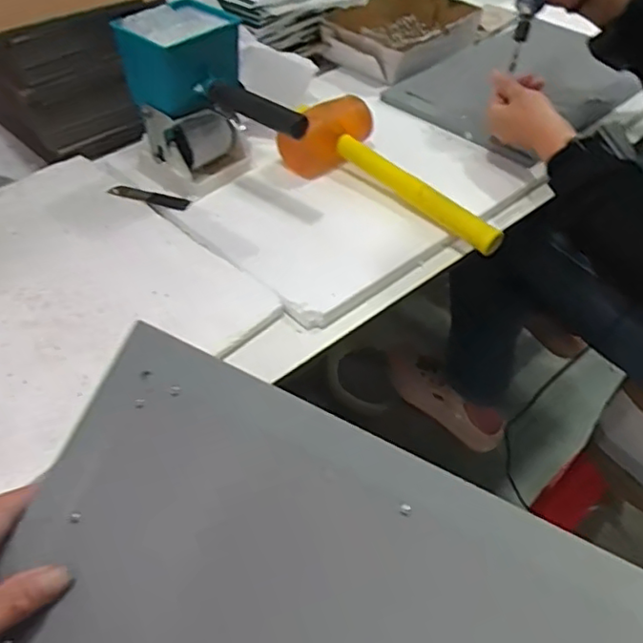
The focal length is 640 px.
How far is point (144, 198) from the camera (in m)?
0.716
